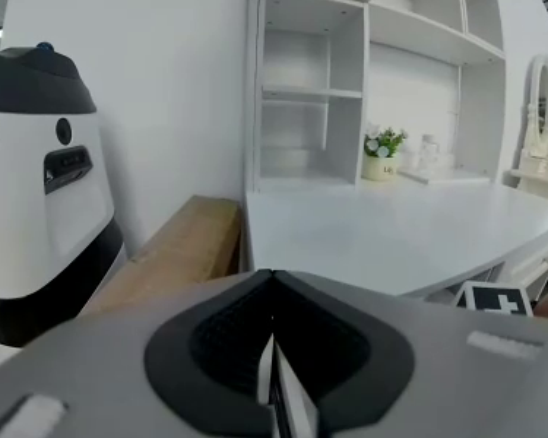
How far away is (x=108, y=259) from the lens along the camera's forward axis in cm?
48.4

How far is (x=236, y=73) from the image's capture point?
579 mm

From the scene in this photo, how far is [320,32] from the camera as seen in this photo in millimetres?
537

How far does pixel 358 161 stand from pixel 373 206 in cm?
13.7

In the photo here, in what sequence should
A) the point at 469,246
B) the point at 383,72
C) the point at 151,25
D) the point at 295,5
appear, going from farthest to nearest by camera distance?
the point at 383,72, the point at 151,25, the point at 295,5, the point at 469,246

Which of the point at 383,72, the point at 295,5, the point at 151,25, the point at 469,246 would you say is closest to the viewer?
the point at 469,246

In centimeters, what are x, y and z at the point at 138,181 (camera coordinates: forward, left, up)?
(68.3, 46.9, 11.2)

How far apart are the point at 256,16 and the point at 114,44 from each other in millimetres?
512

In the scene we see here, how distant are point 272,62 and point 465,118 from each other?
89.6 centimetres

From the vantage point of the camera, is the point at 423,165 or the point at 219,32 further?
the point at 423,165

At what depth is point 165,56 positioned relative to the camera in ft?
1.708

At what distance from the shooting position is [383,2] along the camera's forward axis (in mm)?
524

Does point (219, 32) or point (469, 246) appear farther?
point (219, 32)

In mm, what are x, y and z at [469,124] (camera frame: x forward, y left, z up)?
(729, -879, 370)

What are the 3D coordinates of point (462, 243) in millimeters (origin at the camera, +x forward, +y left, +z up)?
(323, -324, -57)

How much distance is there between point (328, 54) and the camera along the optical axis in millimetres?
592

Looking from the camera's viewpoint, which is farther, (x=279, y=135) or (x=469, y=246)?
(x=279, y=135)

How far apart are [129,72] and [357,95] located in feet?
2.282

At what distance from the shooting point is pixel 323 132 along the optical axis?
28.00 inches

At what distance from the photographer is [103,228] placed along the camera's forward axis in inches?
18.39

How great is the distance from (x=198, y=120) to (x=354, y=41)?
1.701 ft

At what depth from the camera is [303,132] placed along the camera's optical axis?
0.701 m

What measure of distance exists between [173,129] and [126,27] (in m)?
0.389
